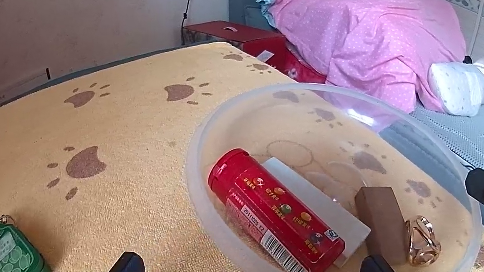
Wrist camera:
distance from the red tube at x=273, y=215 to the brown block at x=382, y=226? 78 mm.
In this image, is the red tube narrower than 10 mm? No.
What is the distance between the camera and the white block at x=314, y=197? 183 mm.
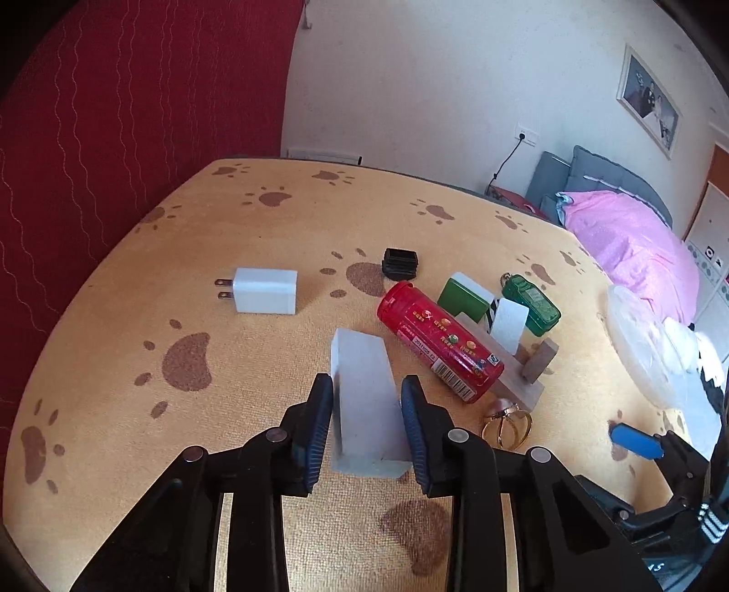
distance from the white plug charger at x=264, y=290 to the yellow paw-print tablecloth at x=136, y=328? 107 mm.
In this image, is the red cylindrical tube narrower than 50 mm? Yes.
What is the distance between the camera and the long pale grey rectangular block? 125 mm.
